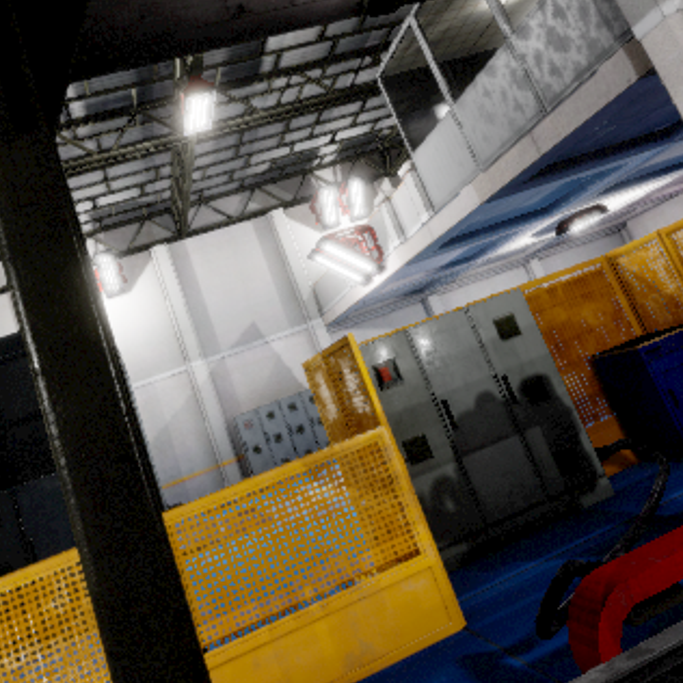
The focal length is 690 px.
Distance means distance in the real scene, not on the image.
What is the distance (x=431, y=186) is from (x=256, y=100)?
20.7 feet

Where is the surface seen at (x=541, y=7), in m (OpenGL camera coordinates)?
(2.48, 4.17, -8.24)

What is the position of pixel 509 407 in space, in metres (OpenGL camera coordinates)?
(1.64, -0.59, -7.34)

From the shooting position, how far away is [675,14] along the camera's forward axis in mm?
6387

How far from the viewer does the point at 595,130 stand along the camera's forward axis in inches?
388

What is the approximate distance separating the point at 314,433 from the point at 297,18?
19.3m

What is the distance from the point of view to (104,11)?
7.00 feet

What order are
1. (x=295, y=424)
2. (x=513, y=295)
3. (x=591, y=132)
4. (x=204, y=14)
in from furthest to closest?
1. (x=295, y=424)
2. (x=591, y=132)
3. (x=513, y=295)
4. (x=204, y=14)

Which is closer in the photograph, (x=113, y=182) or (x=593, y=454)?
(x=593, y=454)

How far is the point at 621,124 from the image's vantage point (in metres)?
10.1

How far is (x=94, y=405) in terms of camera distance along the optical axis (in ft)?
5.52

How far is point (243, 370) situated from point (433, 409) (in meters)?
15.2

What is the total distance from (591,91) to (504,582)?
17.9 feet

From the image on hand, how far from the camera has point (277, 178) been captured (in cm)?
2293

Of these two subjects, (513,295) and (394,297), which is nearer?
(513,295)

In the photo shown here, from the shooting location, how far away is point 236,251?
2222 centimetres

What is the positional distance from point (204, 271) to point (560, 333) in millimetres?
15329

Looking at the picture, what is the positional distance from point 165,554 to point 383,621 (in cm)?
407

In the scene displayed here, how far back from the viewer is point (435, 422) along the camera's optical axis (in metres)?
7.10

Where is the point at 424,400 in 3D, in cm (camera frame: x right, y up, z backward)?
(79, -52, -711)

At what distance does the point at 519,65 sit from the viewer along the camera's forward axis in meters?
9.05

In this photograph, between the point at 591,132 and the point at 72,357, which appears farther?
the point at 591,132

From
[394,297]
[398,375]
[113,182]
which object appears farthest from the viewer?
[394,297]
